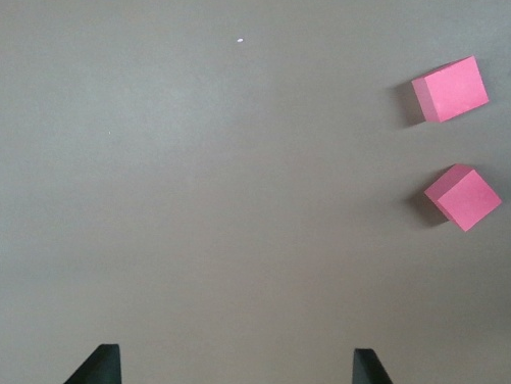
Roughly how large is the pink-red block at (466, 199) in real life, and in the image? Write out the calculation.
Physical size: about 7.5 cm
Edges: (444, 175), (482, 217)
Size in pixels = sqrt((482 - 444)^2 + (217 - 175)^2) = 57 px
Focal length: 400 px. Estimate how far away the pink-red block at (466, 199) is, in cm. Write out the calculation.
Distance = focal length * physical size / size in pixels = 400 * 7.5 / 57 = 52.6 cm
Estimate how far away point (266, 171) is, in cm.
58.2
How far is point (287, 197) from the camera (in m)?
0.590
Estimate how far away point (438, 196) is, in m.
0.523
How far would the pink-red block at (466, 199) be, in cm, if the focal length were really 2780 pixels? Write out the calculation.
Distance = focal length * physical size / size in pixels = 2780 * 7.5 / 57 = 365.8 cm
